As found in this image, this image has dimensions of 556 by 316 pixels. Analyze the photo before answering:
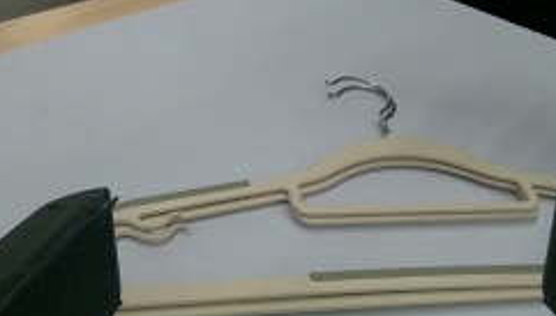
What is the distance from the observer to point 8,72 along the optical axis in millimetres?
385

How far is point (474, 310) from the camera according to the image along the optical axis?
9.82 inches

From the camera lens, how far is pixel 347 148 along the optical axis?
1.098 ft

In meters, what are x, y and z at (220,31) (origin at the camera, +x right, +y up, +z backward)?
(-0.053, 0.117, -0.468)

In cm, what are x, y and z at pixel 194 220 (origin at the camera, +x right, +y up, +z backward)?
(-4.7, -3.6, -28.4)

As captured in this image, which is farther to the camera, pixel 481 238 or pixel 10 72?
pixel 10 72

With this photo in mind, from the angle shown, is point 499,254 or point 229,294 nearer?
point 229,294

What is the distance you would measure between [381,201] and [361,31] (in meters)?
0.239

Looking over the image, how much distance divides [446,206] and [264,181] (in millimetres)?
110

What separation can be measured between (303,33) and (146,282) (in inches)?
11.99

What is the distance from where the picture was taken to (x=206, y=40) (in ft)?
1.477

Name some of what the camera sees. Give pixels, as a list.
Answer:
- hanger [391, 217]
- doubled wire hook [388, 93]

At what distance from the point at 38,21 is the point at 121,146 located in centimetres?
24.8

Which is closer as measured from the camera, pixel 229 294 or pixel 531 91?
pixel 229 294

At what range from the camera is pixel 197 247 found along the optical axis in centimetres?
26.8

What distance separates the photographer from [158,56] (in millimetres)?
422

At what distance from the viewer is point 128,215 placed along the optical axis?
0.273 meters

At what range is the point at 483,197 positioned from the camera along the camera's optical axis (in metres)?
0.319
